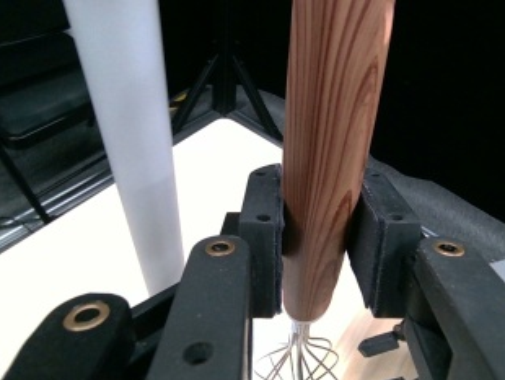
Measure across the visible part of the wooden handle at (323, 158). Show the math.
Real size ≈ 2.0 cm
Endpoints: (283, 155), (364, 162)
Apparent size = √((364 - 283)² + (162 - 155)²) = 81 px
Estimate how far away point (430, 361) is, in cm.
6.9
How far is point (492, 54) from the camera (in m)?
1.070
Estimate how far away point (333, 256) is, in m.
0.099
